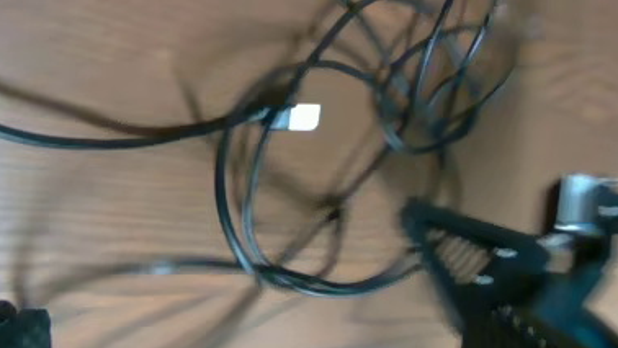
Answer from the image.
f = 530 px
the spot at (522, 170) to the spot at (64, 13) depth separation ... 0.381 m
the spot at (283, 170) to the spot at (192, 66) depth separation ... 0.072 m
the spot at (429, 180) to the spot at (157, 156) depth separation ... 0.194 m
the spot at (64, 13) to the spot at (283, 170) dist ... 0.154 m
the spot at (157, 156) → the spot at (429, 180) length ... 0.255 m
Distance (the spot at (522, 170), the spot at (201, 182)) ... 0.408 m
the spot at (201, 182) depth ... 0.269 m
